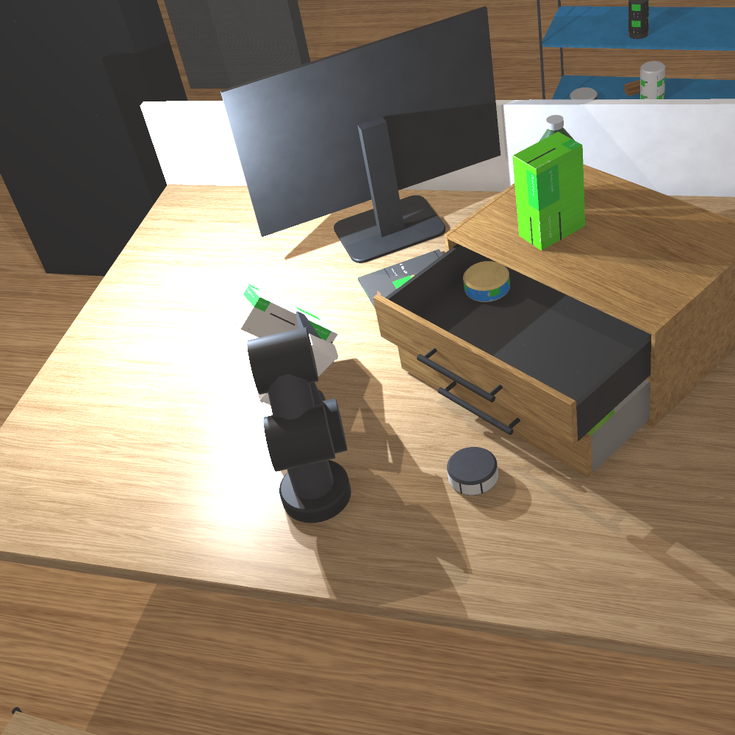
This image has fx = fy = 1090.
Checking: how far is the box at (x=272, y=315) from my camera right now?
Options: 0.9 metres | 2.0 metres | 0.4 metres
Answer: 2.0 metres
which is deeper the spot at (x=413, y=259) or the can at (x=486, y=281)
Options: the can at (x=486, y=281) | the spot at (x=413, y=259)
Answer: the spot at (x=413, y=259)
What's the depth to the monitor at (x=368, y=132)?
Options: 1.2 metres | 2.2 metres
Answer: 2.2 metres
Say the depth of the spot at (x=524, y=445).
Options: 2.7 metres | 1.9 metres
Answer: 1.9 metres
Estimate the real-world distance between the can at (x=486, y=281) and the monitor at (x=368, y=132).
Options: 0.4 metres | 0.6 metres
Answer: 0.4 metres
